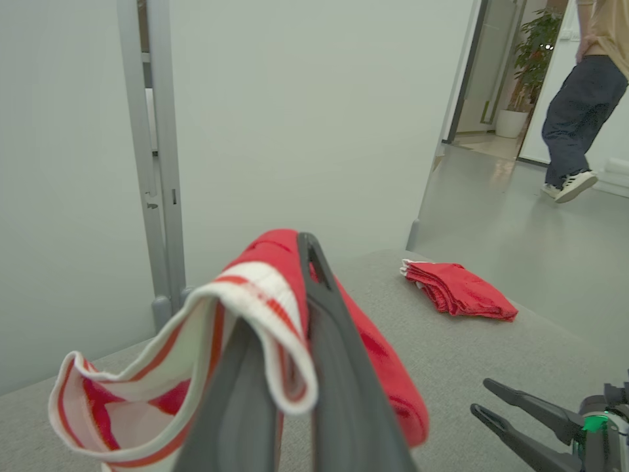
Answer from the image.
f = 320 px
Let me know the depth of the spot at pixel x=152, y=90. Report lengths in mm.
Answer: 558 millimeters
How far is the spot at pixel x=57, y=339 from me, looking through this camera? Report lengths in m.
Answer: 0.616 meters
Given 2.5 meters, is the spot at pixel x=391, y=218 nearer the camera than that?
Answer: yes
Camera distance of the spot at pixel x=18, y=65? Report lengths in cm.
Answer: 41.7 centimeters
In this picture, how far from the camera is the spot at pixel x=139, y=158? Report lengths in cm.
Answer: 58.6 centimeters
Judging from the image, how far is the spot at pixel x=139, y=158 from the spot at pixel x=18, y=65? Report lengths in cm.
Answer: 22.6 centimeters
